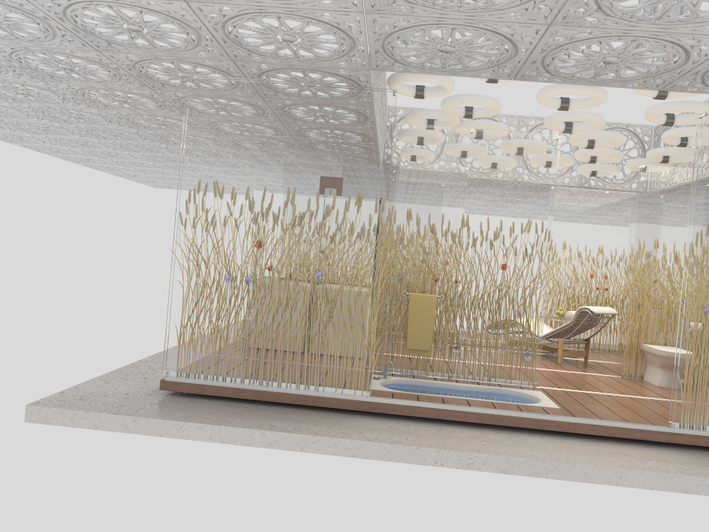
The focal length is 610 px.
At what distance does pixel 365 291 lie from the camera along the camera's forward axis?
5.18m

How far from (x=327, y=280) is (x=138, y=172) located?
11585mm

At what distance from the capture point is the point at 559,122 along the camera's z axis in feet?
25.4

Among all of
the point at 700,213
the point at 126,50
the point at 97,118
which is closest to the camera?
the point at 700,213

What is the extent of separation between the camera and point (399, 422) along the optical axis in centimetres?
511

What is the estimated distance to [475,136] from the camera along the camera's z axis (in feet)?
20.8

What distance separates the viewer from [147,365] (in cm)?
653

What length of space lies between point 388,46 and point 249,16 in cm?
106

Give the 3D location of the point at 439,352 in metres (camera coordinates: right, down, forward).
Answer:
(0.88, 0.91, 6.40)

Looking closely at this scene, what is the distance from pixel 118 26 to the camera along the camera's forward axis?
15.6 feet

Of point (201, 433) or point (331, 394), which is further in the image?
point (331, 394)

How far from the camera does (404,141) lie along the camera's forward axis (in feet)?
21.0

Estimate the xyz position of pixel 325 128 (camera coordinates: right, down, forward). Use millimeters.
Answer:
(-243, -1162, 5190)

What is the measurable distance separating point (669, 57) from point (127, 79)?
5.02 metres

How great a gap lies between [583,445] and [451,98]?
397cm

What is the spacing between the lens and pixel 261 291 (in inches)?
206

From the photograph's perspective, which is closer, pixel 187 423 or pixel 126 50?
pixel 187 423

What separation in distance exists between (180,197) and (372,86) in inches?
84.7

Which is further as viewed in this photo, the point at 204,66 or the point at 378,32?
the point at 204,66

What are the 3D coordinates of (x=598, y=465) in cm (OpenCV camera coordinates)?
(176, 144, 442)

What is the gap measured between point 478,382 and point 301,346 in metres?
2.12

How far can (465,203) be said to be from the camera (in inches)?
251

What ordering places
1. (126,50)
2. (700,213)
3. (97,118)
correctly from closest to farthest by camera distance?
(700,213)
(126,50)
(97,118)
